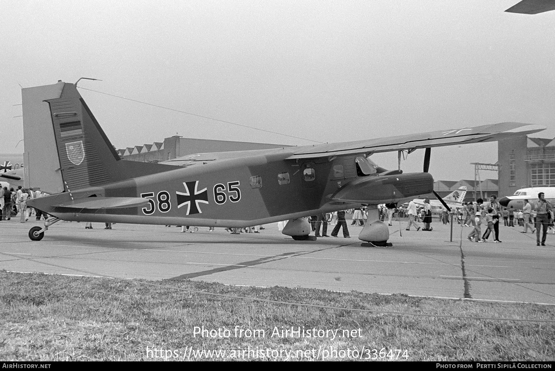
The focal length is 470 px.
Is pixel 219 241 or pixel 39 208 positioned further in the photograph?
pixel 219 241

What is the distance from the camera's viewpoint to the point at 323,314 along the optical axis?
17.8ft

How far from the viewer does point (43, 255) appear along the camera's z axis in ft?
36.6

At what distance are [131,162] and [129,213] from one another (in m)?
1.56

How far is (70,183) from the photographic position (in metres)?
13.5

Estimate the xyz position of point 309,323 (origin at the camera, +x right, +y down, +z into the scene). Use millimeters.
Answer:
(347, 1492, 5078)

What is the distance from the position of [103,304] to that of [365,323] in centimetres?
314

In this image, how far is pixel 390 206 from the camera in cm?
1638

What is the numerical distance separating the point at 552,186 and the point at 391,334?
209 ft

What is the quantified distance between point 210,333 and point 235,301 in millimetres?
1409

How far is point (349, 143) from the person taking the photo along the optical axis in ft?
53.3

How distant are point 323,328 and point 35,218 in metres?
33.9

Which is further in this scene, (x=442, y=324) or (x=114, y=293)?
(x=114, y=293)

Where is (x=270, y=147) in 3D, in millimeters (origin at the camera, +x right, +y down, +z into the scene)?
(-907, -5050, 62094)

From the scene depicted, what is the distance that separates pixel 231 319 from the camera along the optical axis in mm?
5160

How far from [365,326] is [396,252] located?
9506 millimetres

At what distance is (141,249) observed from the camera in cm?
1302

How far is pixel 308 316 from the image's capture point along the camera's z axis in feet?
17.6

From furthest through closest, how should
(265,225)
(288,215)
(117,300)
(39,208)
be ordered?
(265,225), (288,215), (39,208), (117,300)

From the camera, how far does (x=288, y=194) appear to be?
53.8 ft

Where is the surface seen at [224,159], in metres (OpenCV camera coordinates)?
(-2.19, -1.09, 19.44)

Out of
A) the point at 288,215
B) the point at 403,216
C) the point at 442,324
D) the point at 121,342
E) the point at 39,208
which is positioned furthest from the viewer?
the point at 403,216

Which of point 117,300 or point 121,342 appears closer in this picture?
point 121,342
